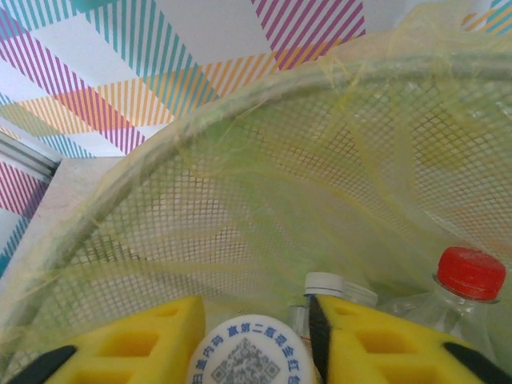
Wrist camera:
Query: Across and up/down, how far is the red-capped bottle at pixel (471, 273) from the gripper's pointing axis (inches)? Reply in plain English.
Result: To center the red-capped bottle at pixel (471, 273) on the tool axis, the gripper moves 4.6 inches to the right and 1.6 inches down.
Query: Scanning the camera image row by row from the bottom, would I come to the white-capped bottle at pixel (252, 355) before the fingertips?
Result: Yes.
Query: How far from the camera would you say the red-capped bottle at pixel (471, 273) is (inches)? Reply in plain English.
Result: From the viewpoint of this photo, the red-capped bottle at pixel (471, 273) is 6.6 inches away.
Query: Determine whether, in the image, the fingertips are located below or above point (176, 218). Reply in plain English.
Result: The fingertips appear below point (176, 218) in the image.
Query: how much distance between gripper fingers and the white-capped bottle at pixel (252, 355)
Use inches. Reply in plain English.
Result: The white-capped bottle at pixel (252, 355) sits 0.9 inches from the gripper's fingertips.
